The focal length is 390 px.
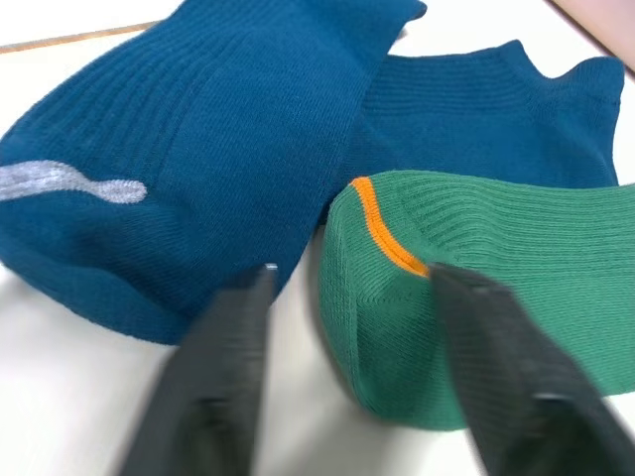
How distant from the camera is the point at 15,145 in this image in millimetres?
92

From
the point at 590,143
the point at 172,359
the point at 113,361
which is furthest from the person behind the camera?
the point at 590,143

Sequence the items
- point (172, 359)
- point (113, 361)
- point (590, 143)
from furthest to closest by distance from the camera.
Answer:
point (590, 143) → point (113, 361) → point (172, 359)

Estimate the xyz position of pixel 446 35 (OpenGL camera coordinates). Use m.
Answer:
(0.065, 0.102, -0.196)

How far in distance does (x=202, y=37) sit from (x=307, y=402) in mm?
116

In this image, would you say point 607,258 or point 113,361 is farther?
point 607,258

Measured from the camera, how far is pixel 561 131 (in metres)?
0.16

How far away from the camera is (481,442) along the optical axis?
2.66 inches

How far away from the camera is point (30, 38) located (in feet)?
0.39

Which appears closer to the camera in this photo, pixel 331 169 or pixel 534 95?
pixel 331 169

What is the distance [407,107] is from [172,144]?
0.09 metres

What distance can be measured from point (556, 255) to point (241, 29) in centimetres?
13.0

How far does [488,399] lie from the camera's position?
6.6 centimetres

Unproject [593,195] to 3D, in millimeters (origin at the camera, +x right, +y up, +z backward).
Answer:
(98, 15, -137)

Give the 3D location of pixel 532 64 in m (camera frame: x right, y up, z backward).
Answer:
(0.106, 0.085, -0.191)

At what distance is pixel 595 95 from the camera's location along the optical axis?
0.17m

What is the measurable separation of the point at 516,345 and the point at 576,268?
85 millimetres

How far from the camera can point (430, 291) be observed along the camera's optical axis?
0.10 m

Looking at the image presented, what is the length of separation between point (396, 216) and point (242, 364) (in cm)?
6.9

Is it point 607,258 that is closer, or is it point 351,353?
point 351,353

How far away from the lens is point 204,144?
0.11 metres

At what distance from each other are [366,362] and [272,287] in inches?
1.28

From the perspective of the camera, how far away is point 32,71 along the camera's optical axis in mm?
114
